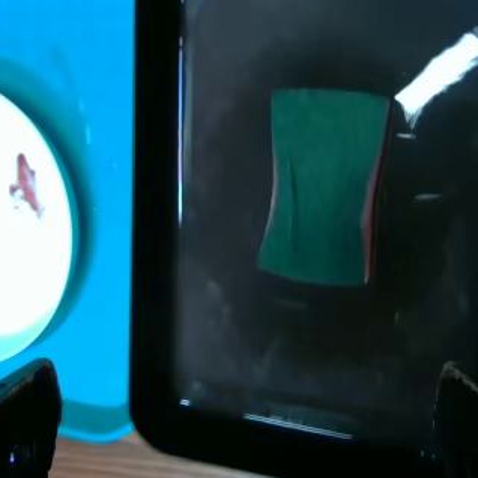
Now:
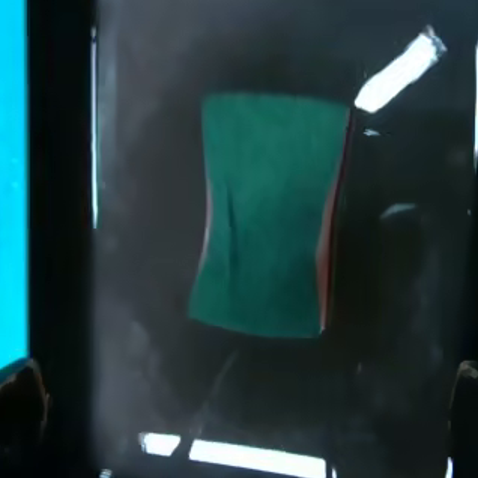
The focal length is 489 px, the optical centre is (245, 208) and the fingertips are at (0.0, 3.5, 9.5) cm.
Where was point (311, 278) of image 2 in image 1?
[358, 238]
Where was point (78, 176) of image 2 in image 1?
[169, 158]
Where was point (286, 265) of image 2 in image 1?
[337, 227]
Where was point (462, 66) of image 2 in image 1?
out of view
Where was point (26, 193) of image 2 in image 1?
[133, 168]
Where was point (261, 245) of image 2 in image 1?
[318, 210]
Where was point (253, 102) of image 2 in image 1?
[312, 96]
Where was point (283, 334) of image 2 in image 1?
[335, 283]
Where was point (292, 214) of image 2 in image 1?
[343, 186]
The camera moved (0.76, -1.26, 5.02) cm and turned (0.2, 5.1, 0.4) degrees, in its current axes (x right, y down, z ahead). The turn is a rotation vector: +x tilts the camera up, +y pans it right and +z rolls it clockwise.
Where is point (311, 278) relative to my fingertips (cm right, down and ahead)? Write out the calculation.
In image 1: (358, 238)
Lens distortion: small
Without the rotation = (358, 238) rotated by (-0.2, -5.1, -0.4) degrees = (313, 239)
Disparity in y = 239 - 278 = -39 px
Pixels from centre = 239 - 208 = 31 px
Depth = (focal length · move down - pixels from centre · move ahead) / disparity = (489 · (-1.26) - 31 · 5.02) / (-39) = (-616.14 - 155.62) / (-39) = -771.76 / (-39) = 19.8 cm
Right of the camera = (x - centre x) · depth / focal length = (311 - 245) · 19.8 / 489 = 2.7 cm
Down from the camera = (y - centre y) · depth / focal length = (278 - 208) · 19.8 / 489 = 2.8 cm
Offset = (right, down, depth) - fingertips = (2.7, 2.8, 19.8) - (0.0, 3.5, 9.5) = (2.7, -0.7, 10.3) cm
Between the fingers? no
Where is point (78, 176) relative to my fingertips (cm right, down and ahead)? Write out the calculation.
In image 1: (169, 158)
Lens distortion: small
Without the rotation = (169, 158) rotated by (-0.2, -5.1, -0.4) degrees = (123, 160)
Disparity in x = 123 - 78 = 45 px
Pixels from centre = 123 - 245 = -122 px
Depth = (focal length · move right - pixels from centre · move ahead) / disparity = (489 · 0.76 - (-122) · 5.02) / 45 = (371.64 - (-612.44)) / 45 = 984.08 / 45 = 21.9 cm
Right of the camera = (x - centre x) · depth / focal length = (78 - 245) · 21.9 / 489 = -7.5 cm
Down from the camera = (y - centre y) · depth / focal length = (176 - 208) · 21.9 / 489 = -1.4 cm
Offset = (right, down, depth) - fingertips = (-7.5, -1.4, 21.9) - (0.0, 3.5, 9.5) = (-7.5, -4.9, 12.4) cm
Between the fingers? no
